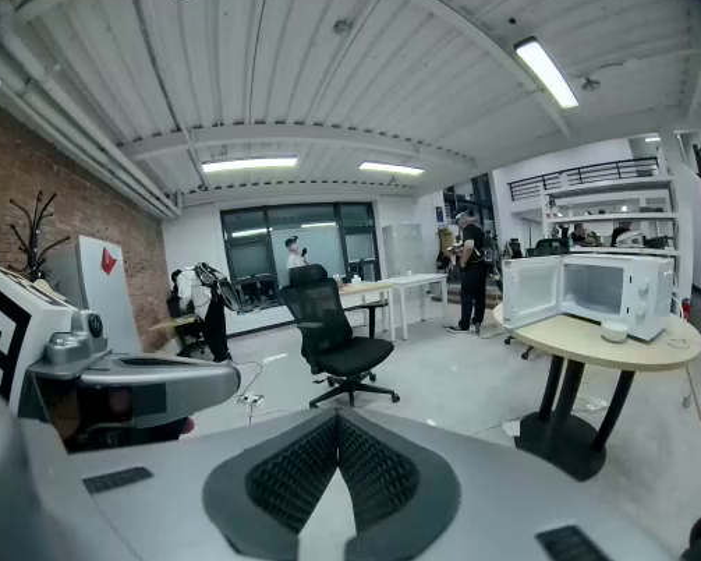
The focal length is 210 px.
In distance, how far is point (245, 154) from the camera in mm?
2701

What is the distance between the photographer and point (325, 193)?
4413 millimetres

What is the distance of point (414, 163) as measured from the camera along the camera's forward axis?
12.605 feet

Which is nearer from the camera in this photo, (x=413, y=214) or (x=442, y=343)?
(x=442, y=343)

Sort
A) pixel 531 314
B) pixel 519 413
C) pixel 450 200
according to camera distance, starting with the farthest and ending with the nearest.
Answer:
pixel 450 200
pixel 519 413
pixel 531 314

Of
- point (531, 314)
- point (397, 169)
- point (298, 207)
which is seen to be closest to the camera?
point (531, 314)

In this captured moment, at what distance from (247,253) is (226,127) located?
101.48 inches

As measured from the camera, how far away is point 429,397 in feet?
4.794

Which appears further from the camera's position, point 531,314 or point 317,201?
point 317,201

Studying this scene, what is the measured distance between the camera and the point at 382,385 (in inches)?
67.32

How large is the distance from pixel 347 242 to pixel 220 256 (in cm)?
280.2

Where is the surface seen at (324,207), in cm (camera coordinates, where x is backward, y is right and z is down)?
(-479.1, -60.1, -169.9)

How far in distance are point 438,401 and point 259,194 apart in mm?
4367

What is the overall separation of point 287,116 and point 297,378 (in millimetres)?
2964

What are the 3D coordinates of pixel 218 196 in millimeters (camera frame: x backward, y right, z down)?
(-3558, -2507, -1673)

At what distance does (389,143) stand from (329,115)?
103.7 centimetres

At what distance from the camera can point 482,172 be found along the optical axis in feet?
12.204

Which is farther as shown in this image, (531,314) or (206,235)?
(206,235)

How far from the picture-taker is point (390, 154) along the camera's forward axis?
135.77 inches

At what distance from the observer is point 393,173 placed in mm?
4315

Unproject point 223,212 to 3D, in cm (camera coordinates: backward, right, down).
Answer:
(-387.5, -256.6, -143.3)

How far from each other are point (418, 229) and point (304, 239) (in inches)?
106.27

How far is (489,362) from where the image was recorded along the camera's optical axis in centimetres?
179.5
